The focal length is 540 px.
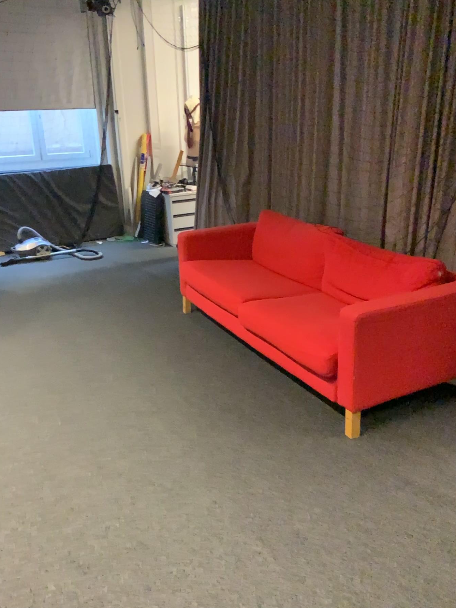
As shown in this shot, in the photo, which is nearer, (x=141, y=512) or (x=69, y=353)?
(x=141, y=512)

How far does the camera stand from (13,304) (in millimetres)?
4525

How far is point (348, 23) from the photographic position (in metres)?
3.61

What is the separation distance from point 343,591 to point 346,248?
2.07 metres

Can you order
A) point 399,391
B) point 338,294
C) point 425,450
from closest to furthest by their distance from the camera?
point 425,450 → point 399,391 → point 338,294

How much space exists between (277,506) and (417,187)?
206 centimetres

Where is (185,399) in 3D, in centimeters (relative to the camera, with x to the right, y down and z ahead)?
(-24, 52, 298)

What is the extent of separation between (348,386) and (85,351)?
188 centimetres

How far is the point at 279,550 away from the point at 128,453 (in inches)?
34.7

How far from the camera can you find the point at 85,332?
3908 millimetres

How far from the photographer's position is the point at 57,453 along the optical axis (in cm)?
253

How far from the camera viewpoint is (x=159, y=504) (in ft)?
7.18

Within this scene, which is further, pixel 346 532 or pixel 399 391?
pixel 399 391

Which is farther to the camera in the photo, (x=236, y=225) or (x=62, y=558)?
(x=236, y=225)

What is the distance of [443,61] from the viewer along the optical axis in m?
2.95

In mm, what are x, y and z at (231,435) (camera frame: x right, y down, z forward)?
(15, 636, 2644)

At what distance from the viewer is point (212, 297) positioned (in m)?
3.65

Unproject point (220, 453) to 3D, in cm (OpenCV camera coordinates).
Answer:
(-3, 69, 251)

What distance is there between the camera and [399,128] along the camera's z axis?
3.29 m

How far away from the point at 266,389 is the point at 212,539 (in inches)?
46.1

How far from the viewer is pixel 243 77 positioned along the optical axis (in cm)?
474

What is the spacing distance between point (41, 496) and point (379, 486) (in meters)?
1.39

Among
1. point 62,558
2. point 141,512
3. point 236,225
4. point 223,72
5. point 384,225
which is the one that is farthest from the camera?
point 223,72
